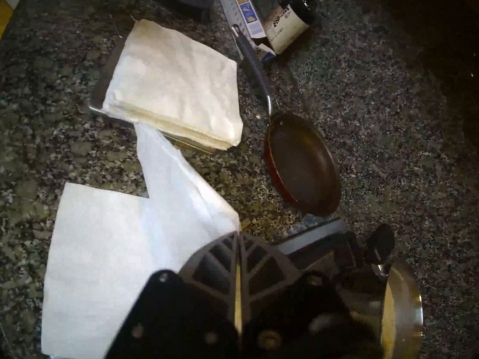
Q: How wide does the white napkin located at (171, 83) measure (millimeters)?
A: Measured across, the white napkin located at (171, 83) comes to 172 millimeters.
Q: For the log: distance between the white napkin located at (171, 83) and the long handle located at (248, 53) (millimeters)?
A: From the white napkin located at (171, 83) to the long handle located at (248, 53) it is 179 millimeters.
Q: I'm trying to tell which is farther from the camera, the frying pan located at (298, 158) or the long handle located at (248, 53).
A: Seen from the camera, of the frying pan located at (298, 158) and the long handle located at (248, 53) the further one is the frying pan.
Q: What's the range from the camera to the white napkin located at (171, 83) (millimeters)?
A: The z-distance from the camera to the white napkin located at (171, 83) is 259 millimeters.
